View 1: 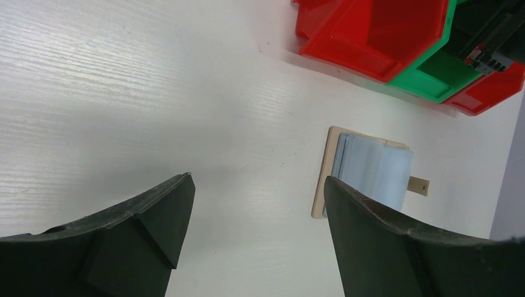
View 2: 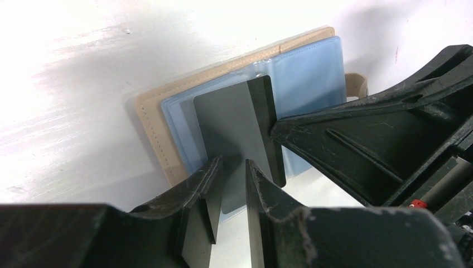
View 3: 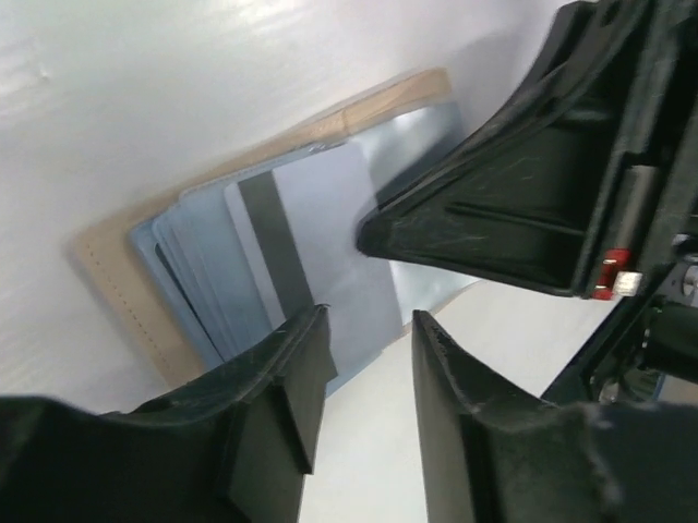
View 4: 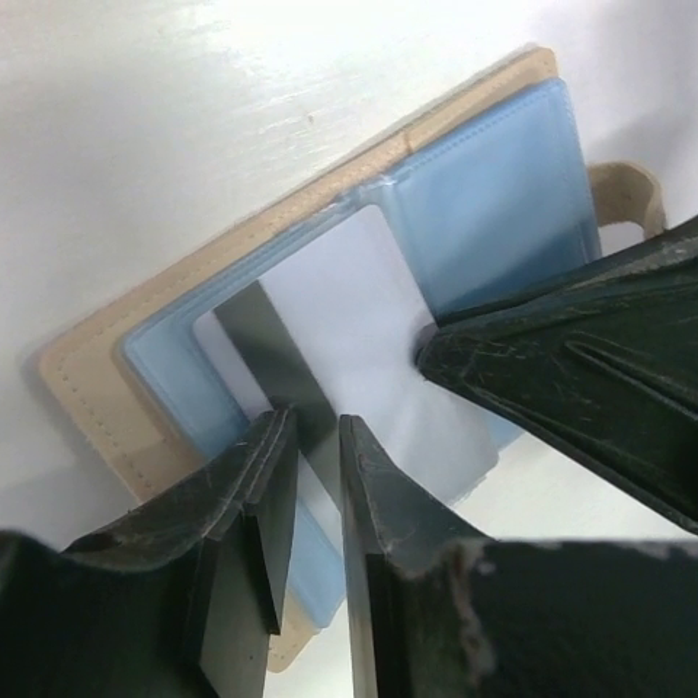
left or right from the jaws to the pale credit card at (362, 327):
right
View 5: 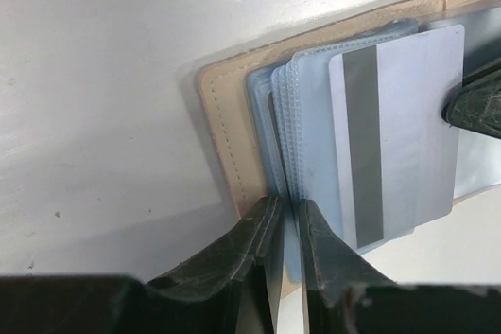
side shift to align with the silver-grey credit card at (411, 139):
2 in to the right
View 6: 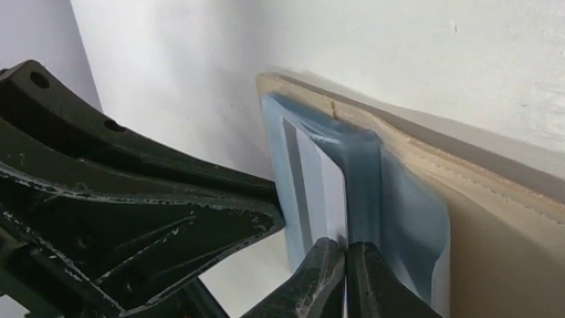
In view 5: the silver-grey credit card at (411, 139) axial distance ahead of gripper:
1 in
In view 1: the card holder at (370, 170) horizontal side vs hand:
right
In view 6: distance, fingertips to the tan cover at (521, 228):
2 in
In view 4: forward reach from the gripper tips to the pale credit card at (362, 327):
1 in
